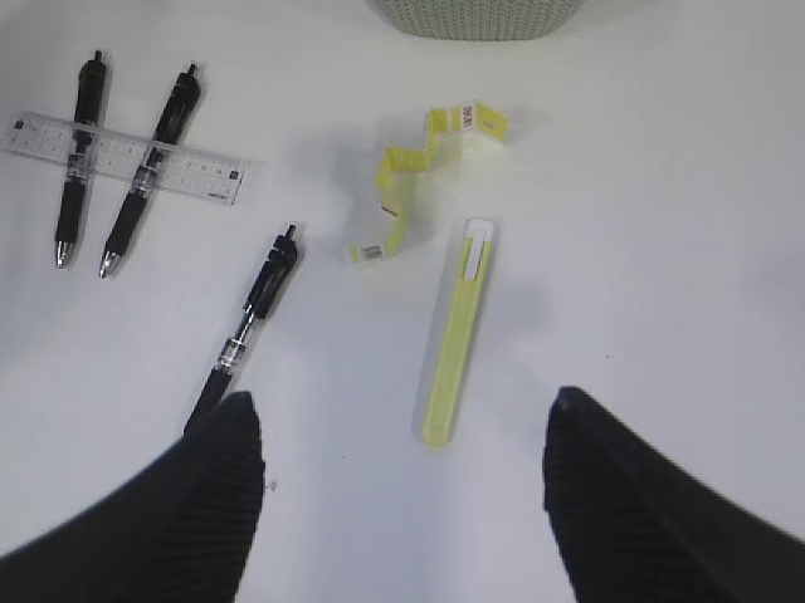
depth from camera for the yellow-green knife at (476,250)
Give it in m. Reply in plain English.
0.345 meters.
depth from camera for the pen at (185,93)
Give it in m. Reply in plain English.
0.392 meters.
depth from camera for the ruler at (203,175)
Give it in m. Reply in plain English.
0.376 meters.
Give me the in-plane correction for aiming the gripper at the pen at (185,93). Give it in m. Reply in plain English.
About 0.129 meters to the left and 0.017 meters up.
